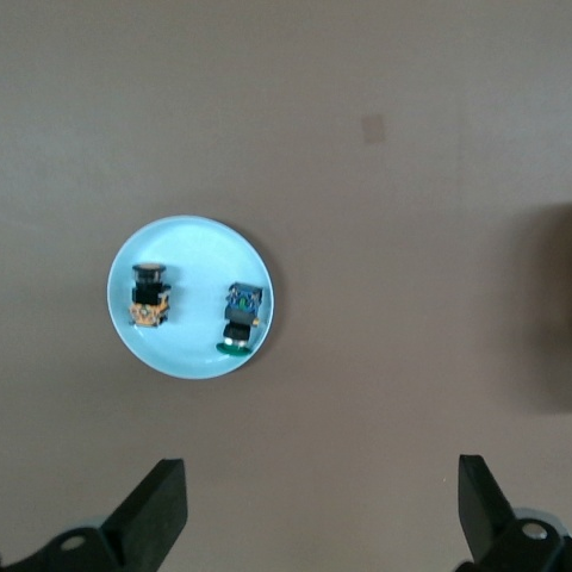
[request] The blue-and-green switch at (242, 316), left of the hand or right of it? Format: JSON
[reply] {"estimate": "left"}
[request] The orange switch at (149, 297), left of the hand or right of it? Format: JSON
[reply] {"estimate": "left"}
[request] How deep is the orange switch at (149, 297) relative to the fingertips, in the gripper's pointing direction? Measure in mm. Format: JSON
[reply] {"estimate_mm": 336}
